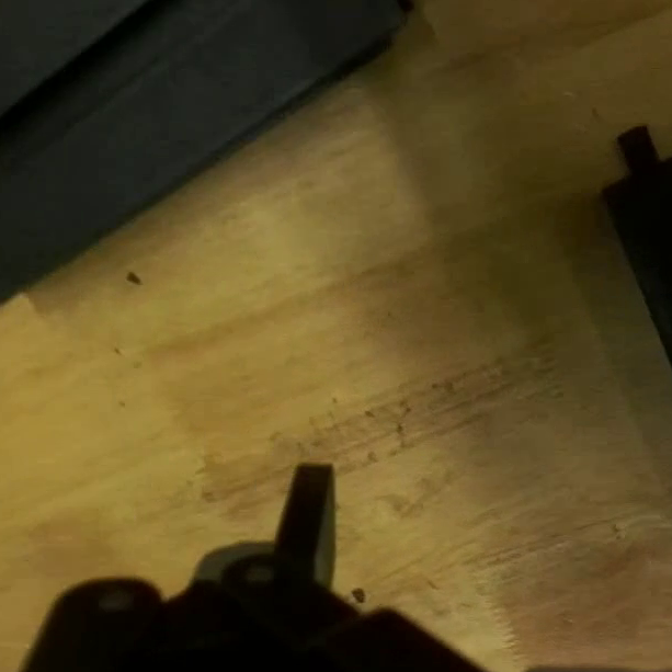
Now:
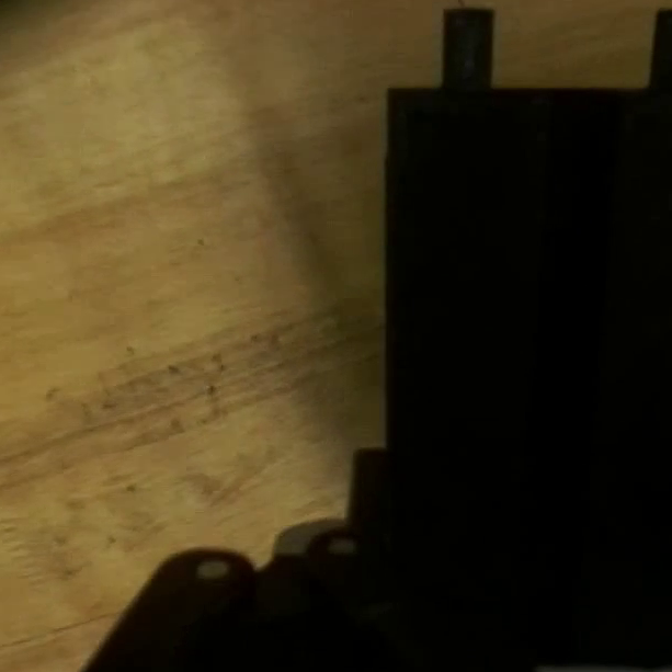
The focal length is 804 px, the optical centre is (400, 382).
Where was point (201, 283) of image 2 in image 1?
[389, 346]
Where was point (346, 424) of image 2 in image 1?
[510, 451]
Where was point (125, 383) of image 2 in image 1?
[332, 426]
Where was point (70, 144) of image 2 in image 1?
[286, 247]
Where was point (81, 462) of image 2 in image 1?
hidden
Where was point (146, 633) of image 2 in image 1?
on the gripper
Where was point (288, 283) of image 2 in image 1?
[459, 342]
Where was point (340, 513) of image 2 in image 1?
[507, 523]
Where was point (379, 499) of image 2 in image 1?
on the gripper
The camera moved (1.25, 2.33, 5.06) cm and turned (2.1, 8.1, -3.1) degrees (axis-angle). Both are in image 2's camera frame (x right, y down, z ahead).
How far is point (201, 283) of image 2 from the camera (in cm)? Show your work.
Match in image 1: (389, 346)
Lens distortion: small
With the camera's turn undone = (389, 346) rotated by (-2.1, -8.1, 3.1) degrees = (276, 372)
Disparity in y = 372 − 283 = 89 px
Pixels from centre = 372 − 382 = -10 px
Depth = (focal length × move down − pixels from centre × move ahead) ÷ disparity = (804 × 2.33 − (-10) × 5.06) ÷ 89 = (1873.32 − (-50.6)) ÷ 89 = 1923.92 ÷ 89 = 21.6 cm
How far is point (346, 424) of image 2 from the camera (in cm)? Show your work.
Match in image 1: (510, 451)
Lens distortion: small
With the camera's turn undone = (510, 451) rotated by (-2.1, -8.1, 3.1) degrees = (391, 483)
Disparity in y = 483 − 424 = 59 px
Pixels from centre = 483 − 382 = 101 px
Depth = (focal length × move down − pixels from centre × move ahead) ÷ disparity = (804 × 2.33 − 101 × 5.06) ÷ 59 = (1873.32 − 511.06) ÷ 59 = 1362.26 ÷ 59 = 23.1 cm
